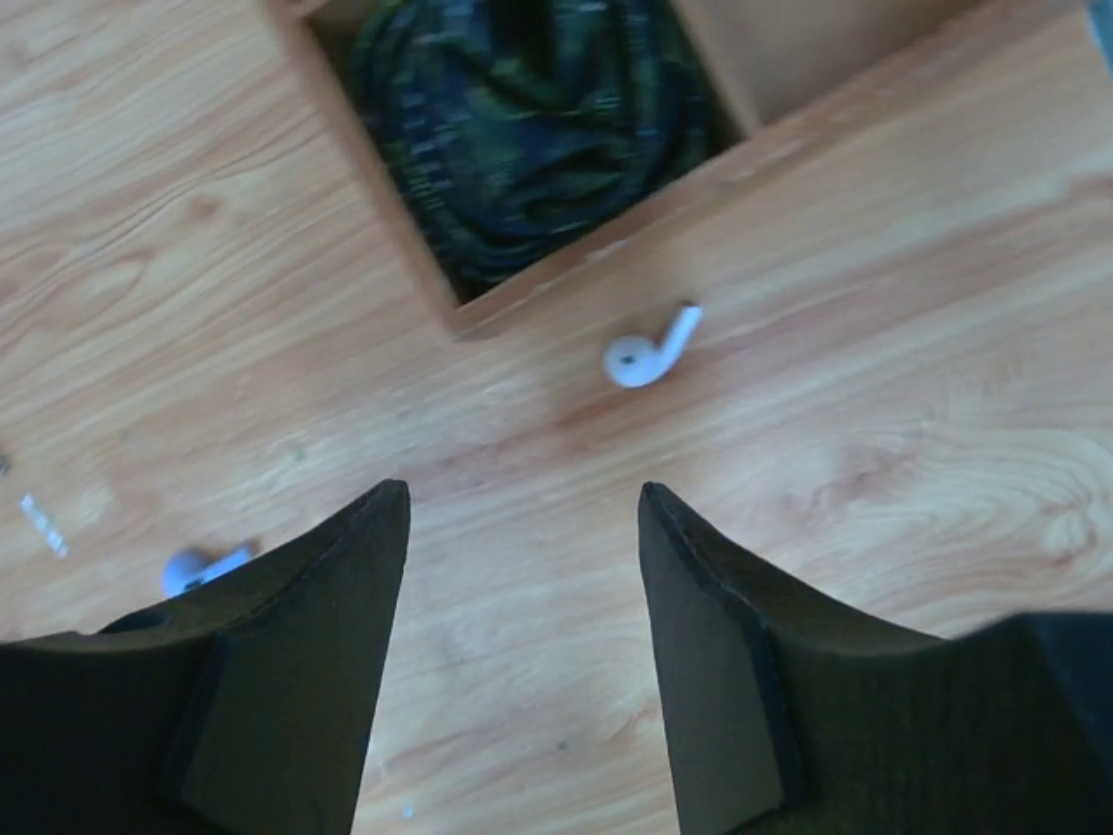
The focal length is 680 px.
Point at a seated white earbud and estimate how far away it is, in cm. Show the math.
Pixel: (635, 360)
Endpoints: (607, 374), (693, 332)
Apparent span = sqrt((693 - 607)**2 + (374 - 332)**2) = 96 px
True span ~ 2.9 cm
Distance from the camera = focal length * true span / apparent span = 680 * 2.9 / 96 = 20.5 cm
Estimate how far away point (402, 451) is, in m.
0.23
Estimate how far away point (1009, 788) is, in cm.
3.7
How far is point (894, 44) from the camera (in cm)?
19.1
